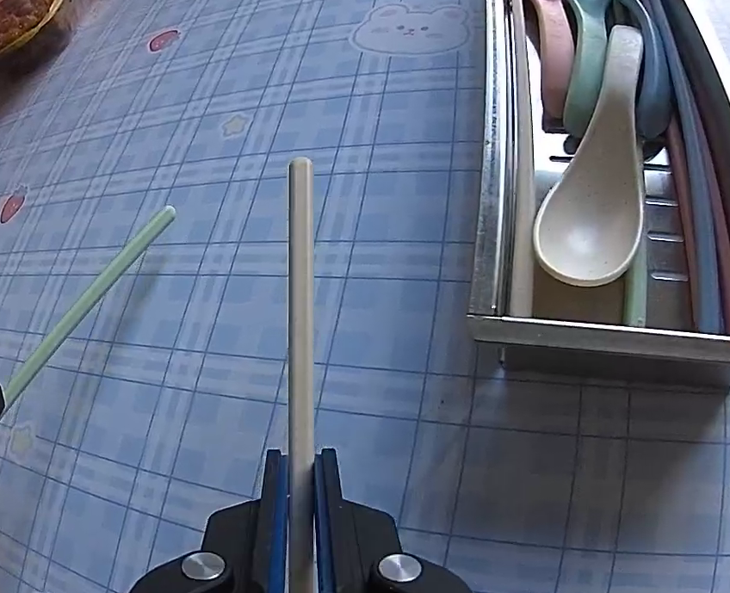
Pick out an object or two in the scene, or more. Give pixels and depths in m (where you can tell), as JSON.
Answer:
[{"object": "green chopstick", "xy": [77, 308]}, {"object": "cream chopstick", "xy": [300, 288], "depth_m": 0.127}]

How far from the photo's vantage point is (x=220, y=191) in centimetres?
23.9

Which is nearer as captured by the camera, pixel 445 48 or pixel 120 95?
pixel 445 48

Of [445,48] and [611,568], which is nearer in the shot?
[611,568]

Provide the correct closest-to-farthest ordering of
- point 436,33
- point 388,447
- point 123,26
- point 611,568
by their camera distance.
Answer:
point 611,568
point 388,447
point 436,33
point 123,26

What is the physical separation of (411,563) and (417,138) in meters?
0.182

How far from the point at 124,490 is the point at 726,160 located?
256mm

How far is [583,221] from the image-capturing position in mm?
166

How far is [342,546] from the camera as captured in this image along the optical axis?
8.6cm

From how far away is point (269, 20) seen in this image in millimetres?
305

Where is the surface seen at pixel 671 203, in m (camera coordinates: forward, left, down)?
(0.176, -0.118, -0.036)

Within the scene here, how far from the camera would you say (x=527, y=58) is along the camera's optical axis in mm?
211

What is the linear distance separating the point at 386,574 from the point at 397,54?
0.246 meters

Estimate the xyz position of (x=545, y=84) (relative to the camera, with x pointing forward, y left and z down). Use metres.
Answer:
(0.201, -0.077, -0.088)

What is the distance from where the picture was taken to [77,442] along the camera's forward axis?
0.196 m

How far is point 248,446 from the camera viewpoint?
177 mm

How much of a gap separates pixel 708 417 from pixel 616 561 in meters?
0.053

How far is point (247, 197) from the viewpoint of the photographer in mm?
232
